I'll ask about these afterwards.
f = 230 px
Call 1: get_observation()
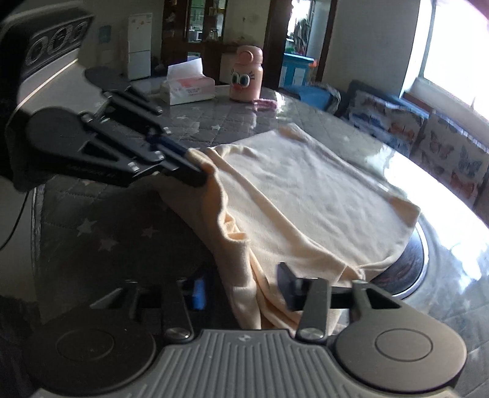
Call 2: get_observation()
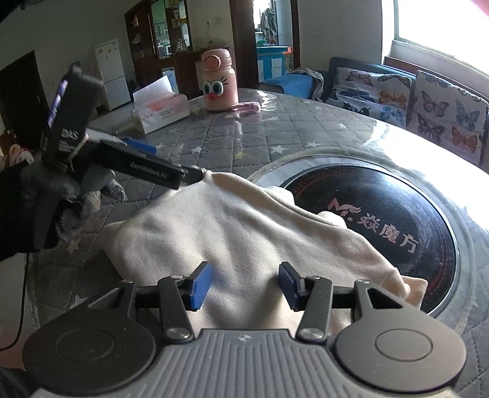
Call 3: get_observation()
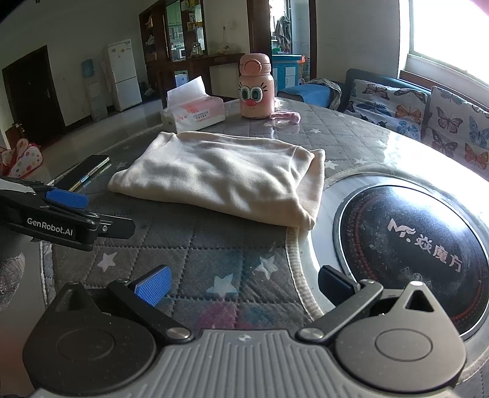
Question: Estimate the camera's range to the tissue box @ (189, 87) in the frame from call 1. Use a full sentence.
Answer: The tissue box @ (189, 87) in the frame from call 1 sits 48.1 cm from the camera.

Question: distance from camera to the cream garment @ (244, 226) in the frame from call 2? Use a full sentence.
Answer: The z-distance from the camera to the cream garment @ (244, 226) in the frame from call 2 is 20.2 cm.

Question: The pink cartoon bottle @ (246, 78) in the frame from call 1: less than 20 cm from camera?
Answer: No.

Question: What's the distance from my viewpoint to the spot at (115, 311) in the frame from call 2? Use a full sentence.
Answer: The z-distance from the camera to the spot at (115, 311) in the frame from call 2 is 6.0 cm.

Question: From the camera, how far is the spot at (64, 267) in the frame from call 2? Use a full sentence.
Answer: Judging by eye, the spot at (64, 267) in the frame from call 2 is 20.2 cm from the camera.

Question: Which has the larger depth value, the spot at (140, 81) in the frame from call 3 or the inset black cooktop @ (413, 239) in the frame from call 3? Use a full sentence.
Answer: Of the spot at (140, 81) in the frame from call 3 and the inset black cooktop @ (413, 239) in the frame from call 3, the one sitting further away is the spot at (140, 81) in the frame from call 3.

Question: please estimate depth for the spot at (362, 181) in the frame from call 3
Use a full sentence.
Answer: Looking through the camera, the spot at (362, 181) in the frame from call 3 is about 29.4 cm away.

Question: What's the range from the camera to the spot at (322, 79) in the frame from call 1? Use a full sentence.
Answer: The estimated depth of the spot at (322, 79) in the frame from call 1 from the camera is 187.3 cm.

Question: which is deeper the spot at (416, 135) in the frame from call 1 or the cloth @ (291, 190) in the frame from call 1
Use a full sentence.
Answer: Of the spot at (416, 135) in the frame from call 1 and the cloth @ (291, 190) in the frame from call 1, the more distant from the viewpoint is the spot at (416, 135) in the frame from call 1.

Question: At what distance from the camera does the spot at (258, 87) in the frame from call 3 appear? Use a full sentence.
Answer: From where the picture was taken, the spot at (258, 87) in the frame from call 3 is about 44.1 cm away.

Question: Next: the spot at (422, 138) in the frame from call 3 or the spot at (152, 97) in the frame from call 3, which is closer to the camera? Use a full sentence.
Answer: When the spot at (422, 138) in the frame from call 3 and the spot at (152, 97) in the frame from call 3 are compared by distance to the camera, the closer is the spot at (422, 138) in the frame from call 3.

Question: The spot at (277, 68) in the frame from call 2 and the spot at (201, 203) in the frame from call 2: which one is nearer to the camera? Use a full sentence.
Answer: Of the spot at (277, 68) in the frame from call 2 and the spot at (201, 203) in the frame from call 2, the one in front from the camera's view is the spot at (201, 203) in the frame from call 2.

